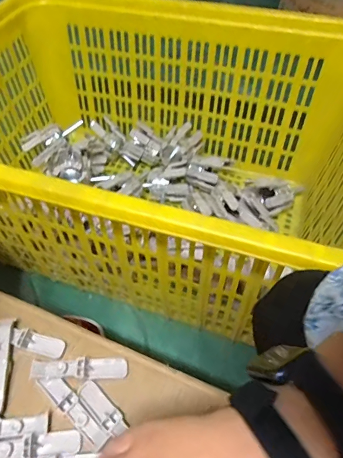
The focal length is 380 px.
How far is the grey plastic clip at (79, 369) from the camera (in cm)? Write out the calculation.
Opposite edges: (30, 368), (128, 368)
Actual size ≈ 10.3 cm
Size in the image = 128 - 30 = 98 px
Depth = focal length * actual size / size in the image = 380 * 10.3 / 98 = 39.9 cm
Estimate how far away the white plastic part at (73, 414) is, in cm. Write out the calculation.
Opposite edges: (47, 379), (104, 445)
Actual size ≈ 8.6 cm
Size in the image = sqrt((104 - 47)^2 + (445 - 379)^2) = 87 px
Depth = focal length * actual size / size in the image = 380 * 8.6 / 87 = 37.6 cm
